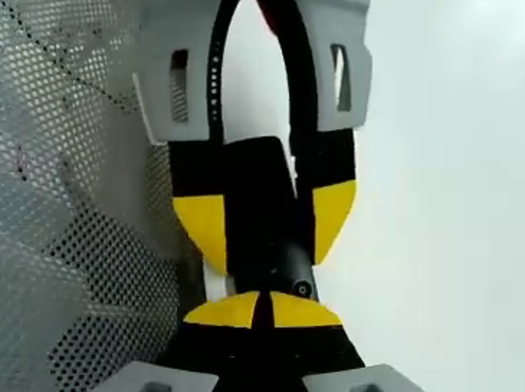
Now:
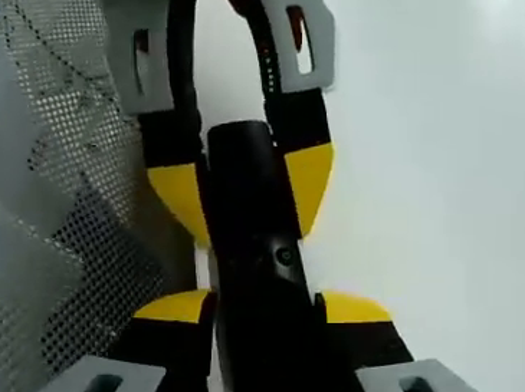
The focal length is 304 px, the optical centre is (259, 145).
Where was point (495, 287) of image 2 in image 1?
[462, 309]
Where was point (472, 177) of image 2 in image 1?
[456, 203]
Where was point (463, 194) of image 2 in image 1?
[446, 220]
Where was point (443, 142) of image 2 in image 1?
[434, 165]
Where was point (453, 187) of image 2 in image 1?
[438, 212]
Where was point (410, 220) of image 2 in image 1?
[396, 243]
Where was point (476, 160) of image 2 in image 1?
[462, 185]
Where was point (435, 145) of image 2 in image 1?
[426, 167]
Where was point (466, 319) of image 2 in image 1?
[434, 336]
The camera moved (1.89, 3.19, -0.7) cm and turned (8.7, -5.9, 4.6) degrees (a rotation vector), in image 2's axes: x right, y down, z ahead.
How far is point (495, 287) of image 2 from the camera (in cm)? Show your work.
Same point in image 1: (462, 309)
Lens distortion: too large to triangulate
Depth ~ 11.3 cm
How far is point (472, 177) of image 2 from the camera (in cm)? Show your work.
Same point in image 1: (456, 203)
Lens distortion: too large to triangulate
Depth ~ 15.8 cm
